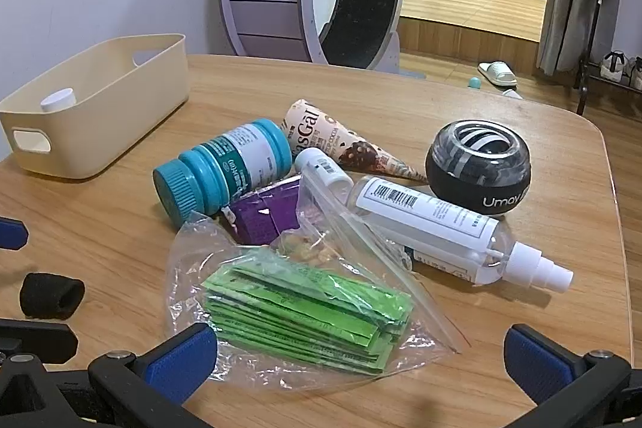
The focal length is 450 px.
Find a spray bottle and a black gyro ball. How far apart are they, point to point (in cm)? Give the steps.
Spray bottle: pixel (444, 230), depth: about 23.9 cm
Black gyro ball: pixel (480, 167), depth: about 26.4 cm
Offset across the image: about 4.7 cm
Depth offset = 26.4 - 23.9 = 2.5 cm
Total distance = sqrt(offset across the image^2 + depth offset^2) = sqrt(4.7^2 + 2.5^2) = 5.3 cm
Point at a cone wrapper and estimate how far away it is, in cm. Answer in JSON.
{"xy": [342, 140], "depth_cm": 32.8}
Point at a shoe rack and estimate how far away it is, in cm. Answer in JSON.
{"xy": [637, 89], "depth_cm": 147.6}
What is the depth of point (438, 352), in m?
0.212
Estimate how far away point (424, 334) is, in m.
0.208
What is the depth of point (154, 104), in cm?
38.3
